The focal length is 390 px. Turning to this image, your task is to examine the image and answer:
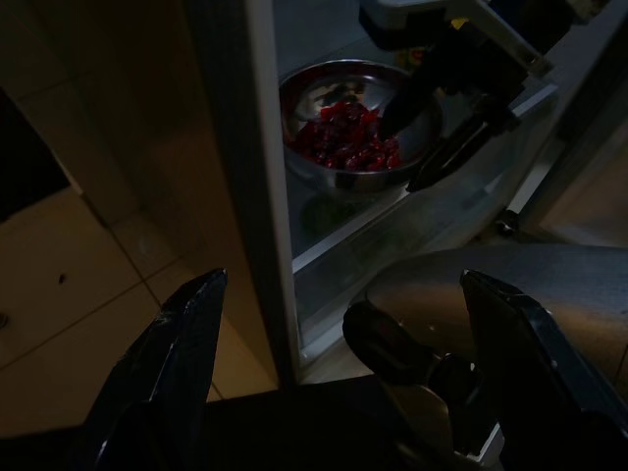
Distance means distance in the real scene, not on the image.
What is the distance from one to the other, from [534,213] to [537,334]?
75.5cm

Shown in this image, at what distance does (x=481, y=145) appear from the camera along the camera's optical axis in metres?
0.28

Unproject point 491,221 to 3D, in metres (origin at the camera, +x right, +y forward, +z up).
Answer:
(0.356, 0.791, 0.032)

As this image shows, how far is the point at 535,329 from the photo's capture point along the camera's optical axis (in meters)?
0.08

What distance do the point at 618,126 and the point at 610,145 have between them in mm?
37

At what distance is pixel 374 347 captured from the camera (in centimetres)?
34.9

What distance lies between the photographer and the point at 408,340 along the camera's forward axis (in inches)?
13.23

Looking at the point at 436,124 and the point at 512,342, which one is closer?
the point at 512,342

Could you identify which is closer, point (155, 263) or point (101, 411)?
point (101, 411)

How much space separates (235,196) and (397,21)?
0.423ft

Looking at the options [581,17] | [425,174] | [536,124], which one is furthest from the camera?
[536,124]

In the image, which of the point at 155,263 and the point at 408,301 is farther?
the point at 155,263

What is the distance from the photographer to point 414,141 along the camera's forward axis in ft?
1.34

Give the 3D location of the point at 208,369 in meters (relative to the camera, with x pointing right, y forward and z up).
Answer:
(-0.026, 0.095, -0.032)

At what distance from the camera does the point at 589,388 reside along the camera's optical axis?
64 millimetres

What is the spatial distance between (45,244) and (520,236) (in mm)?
993

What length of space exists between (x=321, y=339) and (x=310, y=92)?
0.40 m

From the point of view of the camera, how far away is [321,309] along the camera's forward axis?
23.22 inches

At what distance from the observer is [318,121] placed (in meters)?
0.41

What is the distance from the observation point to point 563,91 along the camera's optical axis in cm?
52.8

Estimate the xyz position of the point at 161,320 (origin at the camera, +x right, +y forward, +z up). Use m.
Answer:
(-0.034, 0.085, -0.018)

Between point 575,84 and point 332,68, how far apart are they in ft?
1.15

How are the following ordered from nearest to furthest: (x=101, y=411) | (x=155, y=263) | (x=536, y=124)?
(x=101, y=411) < (x=536, y=124) < (x=155, y=263)
